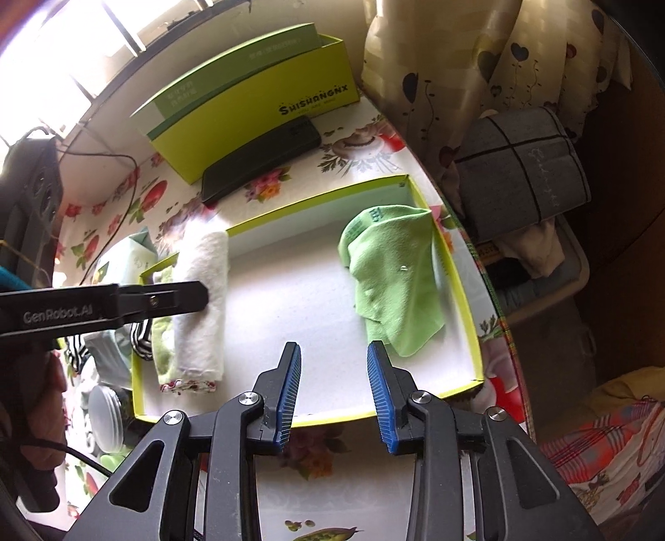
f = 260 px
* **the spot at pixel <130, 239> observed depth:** 22.5 centimeters
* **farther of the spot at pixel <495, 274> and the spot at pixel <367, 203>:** the spot at pixel <495, 274>
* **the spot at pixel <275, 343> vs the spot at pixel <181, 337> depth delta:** 4.3 centimeters
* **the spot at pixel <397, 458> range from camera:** 13.9 centimeters
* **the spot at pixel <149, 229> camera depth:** 30.9 centimeters
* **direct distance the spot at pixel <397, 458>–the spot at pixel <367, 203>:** 18.8 centimeters
